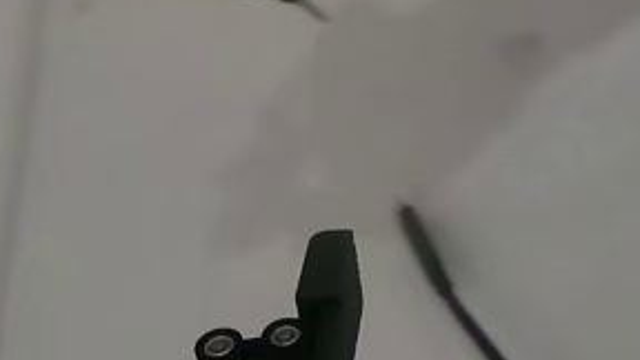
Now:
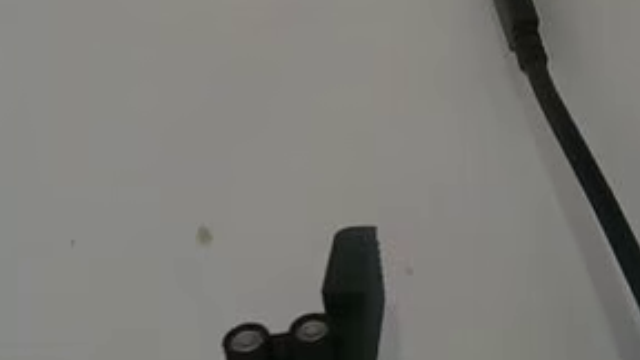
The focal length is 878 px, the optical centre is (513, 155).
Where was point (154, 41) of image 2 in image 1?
[162, 350]
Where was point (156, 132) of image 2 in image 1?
out of view
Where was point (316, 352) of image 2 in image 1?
on the gripper
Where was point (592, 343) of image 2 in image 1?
out of view
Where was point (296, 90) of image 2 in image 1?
hidden
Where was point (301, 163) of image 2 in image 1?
out of view
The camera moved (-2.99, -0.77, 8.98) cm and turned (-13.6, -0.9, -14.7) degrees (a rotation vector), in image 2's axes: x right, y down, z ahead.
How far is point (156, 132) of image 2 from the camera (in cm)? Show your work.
Same point in image 1: out of view, so can't triangulate
Depth ≈ 26.8 cm
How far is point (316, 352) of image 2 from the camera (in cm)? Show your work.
Same point in image 1: it moves with the camera, so can't triangulate
Depth ≈ 14.5 cm
